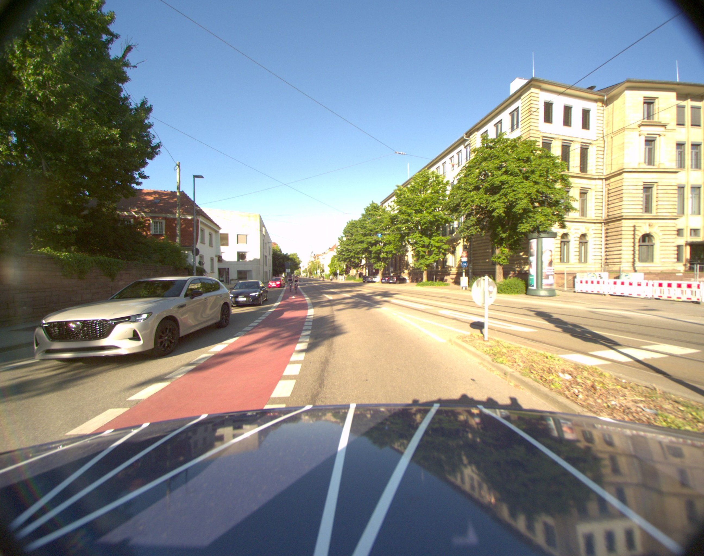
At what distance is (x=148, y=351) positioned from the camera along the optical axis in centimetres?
466

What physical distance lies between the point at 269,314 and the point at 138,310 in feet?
21.5

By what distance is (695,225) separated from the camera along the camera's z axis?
24794mm

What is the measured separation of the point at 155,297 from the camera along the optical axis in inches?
264

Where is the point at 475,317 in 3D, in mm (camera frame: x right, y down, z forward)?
(4603, 1391, 9280)

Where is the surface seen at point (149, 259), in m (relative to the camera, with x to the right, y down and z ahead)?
(-15.26, -1.59, 18.50)

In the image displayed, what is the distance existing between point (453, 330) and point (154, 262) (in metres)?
20.7

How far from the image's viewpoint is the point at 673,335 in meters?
6.35

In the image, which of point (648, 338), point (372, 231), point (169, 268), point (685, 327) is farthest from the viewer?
point (372, 231)

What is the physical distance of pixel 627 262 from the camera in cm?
2396

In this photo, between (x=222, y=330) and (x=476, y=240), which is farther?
(x=476, y=240)

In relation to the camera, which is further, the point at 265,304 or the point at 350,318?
the point at 265,304

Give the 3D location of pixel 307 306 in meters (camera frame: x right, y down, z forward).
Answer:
(-2.62, 1.43, 13.93)

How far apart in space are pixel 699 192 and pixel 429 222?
25.9 meters

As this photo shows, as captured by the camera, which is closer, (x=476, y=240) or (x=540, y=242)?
(x=540, y=242)

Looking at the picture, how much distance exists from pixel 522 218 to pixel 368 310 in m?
13.0

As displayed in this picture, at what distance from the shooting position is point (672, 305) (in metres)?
12.7

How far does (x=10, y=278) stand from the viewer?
817 cm

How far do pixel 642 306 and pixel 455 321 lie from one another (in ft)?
39.1

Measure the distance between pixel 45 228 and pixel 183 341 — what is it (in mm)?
10852

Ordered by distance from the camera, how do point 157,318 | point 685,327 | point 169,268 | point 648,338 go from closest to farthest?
point 157,318
point 648,338
point 685,327
point 169,268

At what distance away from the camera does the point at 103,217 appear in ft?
48.3

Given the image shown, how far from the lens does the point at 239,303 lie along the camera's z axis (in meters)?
12.9
